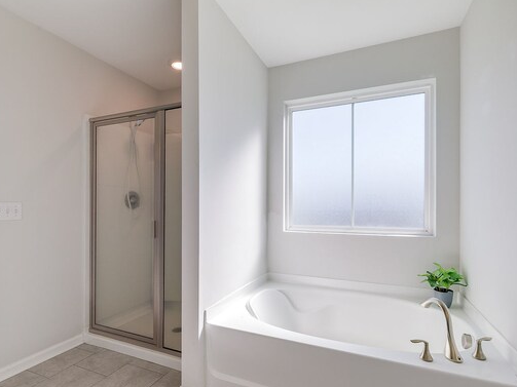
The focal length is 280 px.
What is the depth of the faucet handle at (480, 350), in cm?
130.9
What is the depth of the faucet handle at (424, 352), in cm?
129.3
